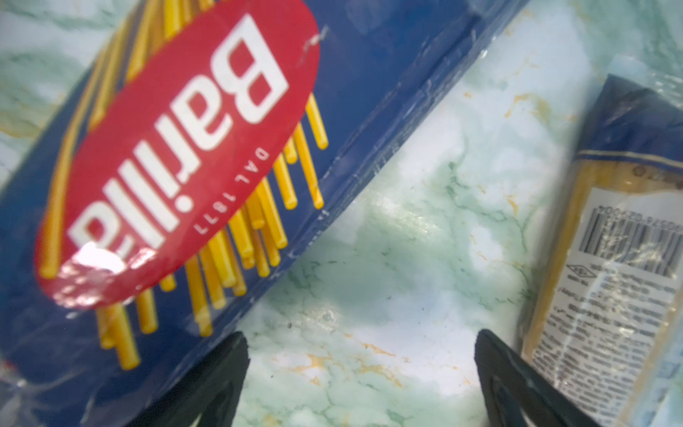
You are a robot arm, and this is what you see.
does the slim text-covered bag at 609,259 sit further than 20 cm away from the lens no
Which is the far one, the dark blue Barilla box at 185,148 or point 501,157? Looks like point 501,157.
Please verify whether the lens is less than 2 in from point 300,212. no
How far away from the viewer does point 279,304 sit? 4.2 in or so.
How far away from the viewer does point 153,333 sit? About 2.5 in.
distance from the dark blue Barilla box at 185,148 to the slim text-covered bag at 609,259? It's about 6.0 in.
